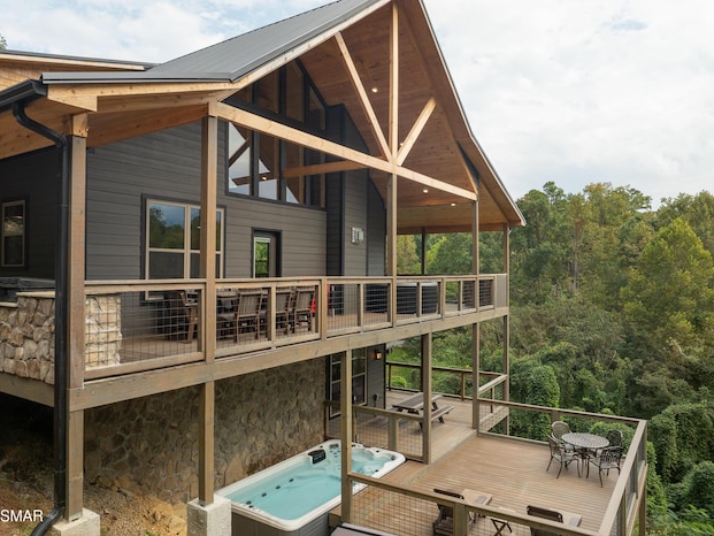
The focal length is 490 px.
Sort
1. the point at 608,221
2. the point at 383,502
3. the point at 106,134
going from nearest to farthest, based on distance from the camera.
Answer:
the point at 106,134 → the point at 383,502 → the point at 608,221

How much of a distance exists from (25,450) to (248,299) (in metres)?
3.86

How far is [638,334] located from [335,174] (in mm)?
21773

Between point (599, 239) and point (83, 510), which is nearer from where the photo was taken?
point (83, 510)

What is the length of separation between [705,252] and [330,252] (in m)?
23.7

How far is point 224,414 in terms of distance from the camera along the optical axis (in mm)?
9096

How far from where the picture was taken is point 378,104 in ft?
37.9

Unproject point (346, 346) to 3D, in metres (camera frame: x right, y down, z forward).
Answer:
(-0.17, 1.26, 7.88)

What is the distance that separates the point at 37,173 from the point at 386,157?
570cm

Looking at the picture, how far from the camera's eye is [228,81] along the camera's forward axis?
5.55 metres

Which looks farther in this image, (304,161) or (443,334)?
(443,334)

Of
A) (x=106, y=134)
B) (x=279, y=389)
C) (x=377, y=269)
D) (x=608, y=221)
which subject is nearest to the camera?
(x=106, y=134)

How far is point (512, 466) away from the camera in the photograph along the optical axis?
412 inches

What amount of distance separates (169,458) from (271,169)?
5908 mm

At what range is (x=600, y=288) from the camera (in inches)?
1258

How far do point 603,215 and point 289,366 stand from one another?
1422 inches

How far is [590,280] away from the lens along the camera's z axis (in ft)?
114

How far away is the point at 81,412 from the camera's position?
436 cm

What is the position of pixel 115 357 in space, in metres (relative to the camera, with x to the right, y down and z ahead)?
(-2.35, 0.87, 4.79)

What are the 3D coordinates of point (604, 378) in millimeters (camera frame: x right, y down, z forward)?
(12509, 5613, 25014)

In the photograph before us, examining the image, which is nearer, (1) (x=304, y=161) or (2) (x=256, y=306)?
(2) (x=256, y=306)

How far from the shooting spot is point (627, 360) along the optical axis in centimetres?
2495

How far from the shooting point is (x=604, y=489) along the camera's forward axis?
939cm
